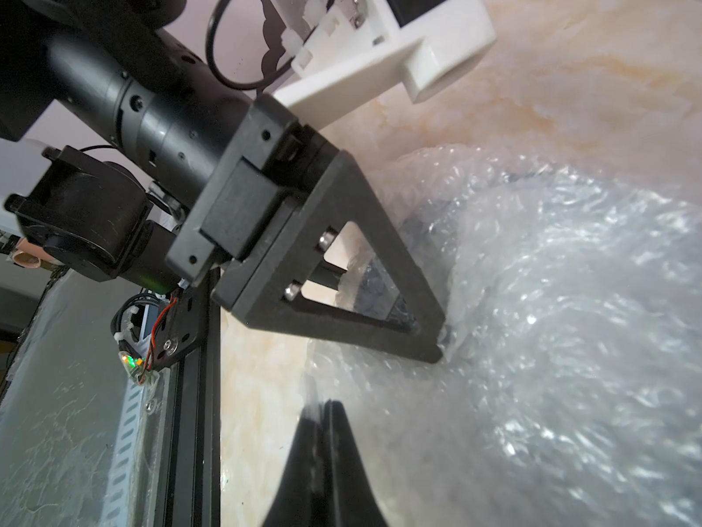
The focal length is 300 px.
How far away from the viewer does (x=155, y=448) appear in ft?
0.794

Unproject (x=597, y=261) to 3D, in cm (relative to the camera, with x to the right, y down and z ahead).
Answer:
(7.2, -0.1, 9.4)

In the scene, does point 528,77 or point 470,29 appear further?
point 528,77

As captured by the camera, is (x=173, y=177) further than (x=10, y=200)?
No

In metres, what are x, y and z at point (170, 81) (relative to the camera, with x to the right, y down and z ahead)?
(-0.071, -0.067, 0.108)

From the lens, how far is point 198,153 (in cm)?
11.2

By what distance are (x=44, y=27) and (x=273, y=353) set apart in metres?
0.209

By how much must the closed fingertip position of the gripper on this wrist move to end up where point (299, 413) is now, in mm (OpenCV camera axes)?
(-27, 45, 100)

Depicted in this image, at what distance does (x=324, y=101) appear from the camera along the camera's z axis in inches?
4.61

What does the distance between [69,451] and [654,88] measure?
57.5cm

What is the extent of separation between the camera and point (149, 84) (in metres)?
0.105

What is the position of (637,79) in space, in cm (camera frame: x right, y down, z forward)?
(17.1, -10.3, 19.1)

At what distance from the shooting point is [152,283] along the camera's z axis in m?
0.289

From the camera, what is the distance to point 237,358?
247 millimetres

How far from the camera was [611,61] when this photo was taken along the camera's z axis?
0.205 metres

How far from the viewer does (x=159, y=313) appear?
319 mm

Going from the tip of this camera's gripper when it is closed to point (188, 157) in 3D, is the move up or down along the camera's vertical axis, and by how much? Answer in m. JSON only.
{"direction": "up", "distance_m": 0.088}

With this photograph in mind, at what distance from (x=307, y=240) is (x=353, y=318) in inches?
1.36

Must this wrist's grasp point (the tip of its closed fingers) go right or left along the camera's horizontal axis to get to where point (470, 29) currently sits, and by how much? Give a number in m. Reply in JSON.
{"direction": "right", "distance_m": 0.051}

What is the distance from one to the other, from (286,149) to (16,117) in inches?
4.90

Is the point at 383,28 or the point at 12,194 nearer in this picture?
the point at 383,28

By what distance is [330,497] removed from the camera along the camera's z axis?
64 mm

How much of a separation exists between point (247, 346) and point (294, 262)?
0.582 feet

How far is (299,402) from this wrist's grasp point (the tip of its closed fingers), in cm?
11.5

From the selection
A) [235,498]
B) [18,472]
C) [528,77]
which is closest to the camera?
[235,498]

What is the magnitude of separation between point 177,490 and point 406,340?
220 millimetres

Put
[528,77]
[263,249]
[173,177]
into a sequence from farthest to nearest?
[528,77] → [173,177] → [263,249]
